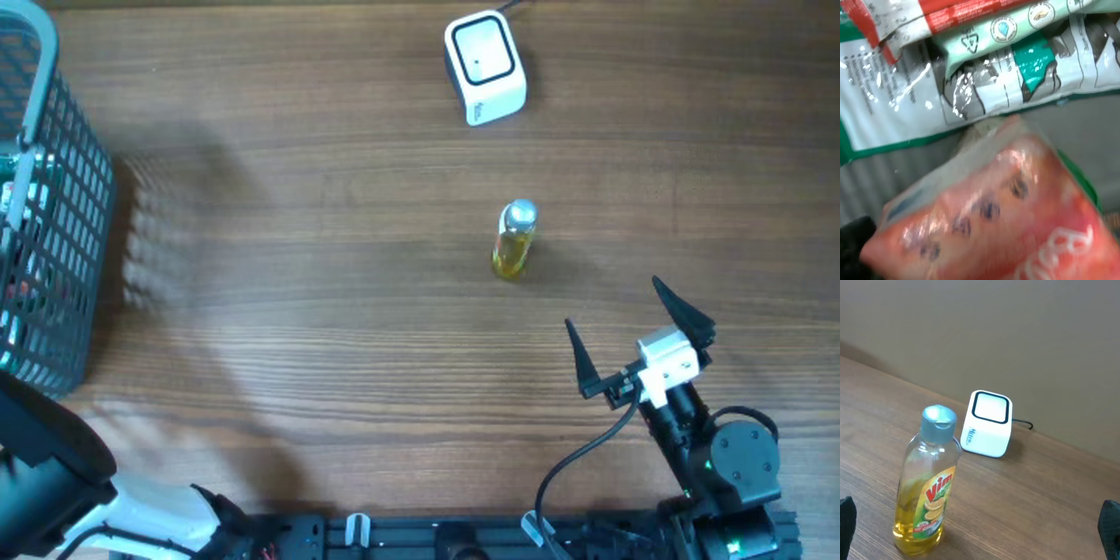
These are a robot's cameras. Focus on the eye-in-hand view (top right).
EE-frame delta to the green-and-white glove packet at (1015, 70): right 0.005 m / up 0.044 m / forward 0.081 m
